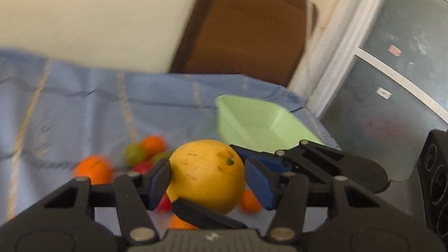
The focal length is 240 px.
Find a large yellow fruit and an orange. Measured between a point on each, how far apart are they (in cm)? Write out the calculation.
Large yellow fruit: pixel (206, 169), depth ≈ 13.8 cm
Orange: pixel (95, 166), depth ≈ 21.0 cm
Gap across the image ≈ 11.5 cm
Depth gap = 21.0 − 13.8 = 7.2 cm
Straight-line distance = √(gap across the image² + depth gap²) = √(11.5² + 7.2²) = 13.6 cm
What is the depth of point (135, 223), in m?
0.065
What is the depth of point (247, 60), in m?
0.581
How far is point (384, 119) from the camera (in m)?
0.503
